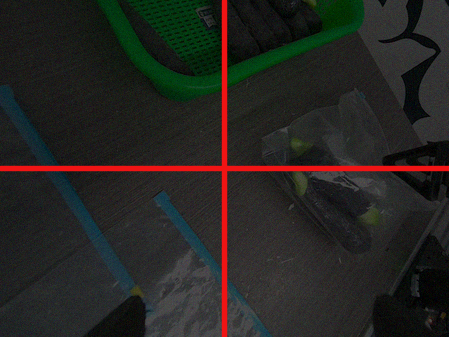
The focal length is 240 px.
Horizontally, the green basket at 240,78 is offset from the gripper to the left.
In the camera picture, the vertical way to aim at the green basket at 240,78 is up.
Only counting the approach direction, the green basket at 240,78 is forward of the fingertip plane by 21 cm.
